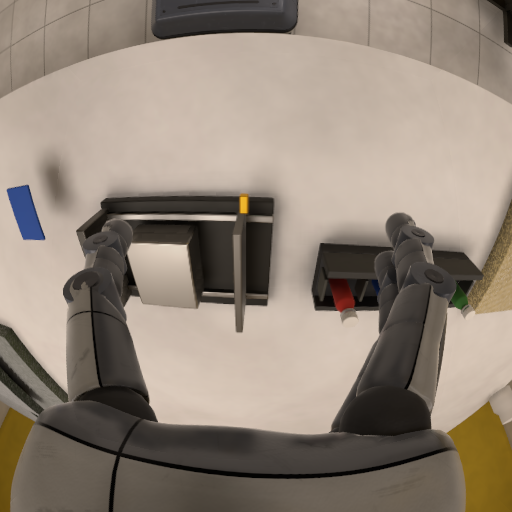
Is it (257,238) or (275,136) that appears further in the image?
(257,238)

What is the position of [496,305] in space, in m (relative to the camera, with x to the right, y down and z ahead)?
(0.519, 0.107, 0.382)

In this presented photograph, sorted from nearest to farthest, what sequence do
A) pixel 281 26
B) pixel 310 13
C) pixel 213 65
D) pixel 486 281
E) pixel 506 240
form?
pixel 213 65 → pixel 506 240 → pixel 486 281 → pixel 281 26 → pixel 310 13

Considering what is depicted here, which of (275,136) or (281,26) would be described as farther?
(281,26)

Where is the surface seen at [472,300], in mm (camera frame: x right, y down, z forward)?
(448, 92, 401)

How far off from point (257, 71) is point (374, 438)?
12.65 inches

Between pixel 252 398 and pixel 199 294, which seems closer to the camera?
pixel 199 294

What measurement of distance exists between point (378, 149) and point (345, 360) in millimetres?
450

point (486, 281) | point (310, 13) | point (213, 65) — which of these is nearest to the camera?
point (213, 65)

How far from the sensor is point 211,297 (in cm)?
41.2

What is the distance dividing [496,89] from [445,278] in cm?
153.5

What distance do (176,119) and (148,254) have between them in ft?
0.567

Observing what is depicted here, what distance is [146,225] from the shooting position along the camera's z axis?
33.7 centimetres

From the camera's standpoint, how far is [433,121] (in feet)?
0.835

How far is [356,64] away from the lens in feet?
0.753

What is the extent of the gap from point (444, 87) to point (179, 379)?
80.8 centimetres

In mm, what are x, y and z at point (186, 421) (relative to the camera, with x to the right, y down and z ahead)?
(-261, 621, 812)

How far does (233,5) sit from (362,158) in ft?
2.203

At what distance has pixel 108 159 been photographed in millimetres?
305

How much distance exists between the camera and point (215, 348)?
520mm

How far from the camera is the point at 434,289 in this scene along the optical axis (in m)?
0.063

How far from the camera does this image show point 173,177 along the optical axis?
321mm

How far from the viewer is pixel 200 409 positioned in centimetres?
72.6
